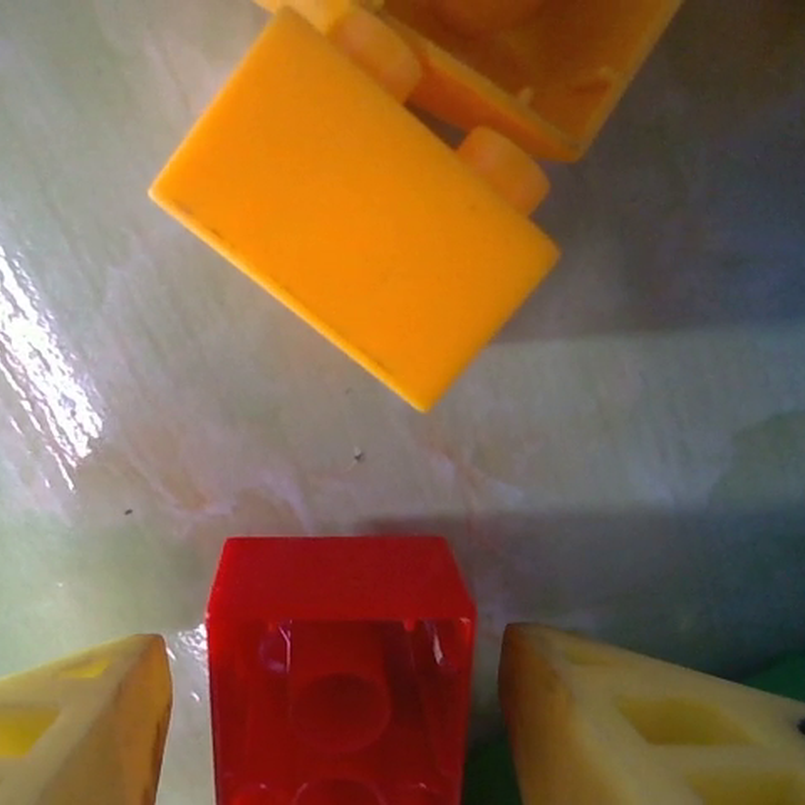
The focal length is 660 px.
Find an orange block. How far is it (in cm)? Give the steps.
Location: (307, 176)
Edge pixels: (216, 99), (500, 326)
Size in the image = √((500 − 216)² + (326 − 99)²) = 364 px
Real size ≈ 3.1 cm
Distance = focal length × real size ÷ size in the image = 660 × 3.1 ÷ 364 = 5.6 cm
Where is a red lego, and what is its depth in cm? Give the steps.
Location: (341, 636)
Edge pixels: (210, 670), (470, 670)
Size in the image = 470 − 210 = 260 px
Real size ≈ 3.2 cm
Distance = focal length × real size ÷ size in the image = 660 × 3.2 ÷ 260 = 8.1 cm
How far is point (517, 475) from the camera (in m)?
0.096
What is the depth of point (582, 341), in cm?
9.1
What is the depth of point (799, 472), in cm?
9.7
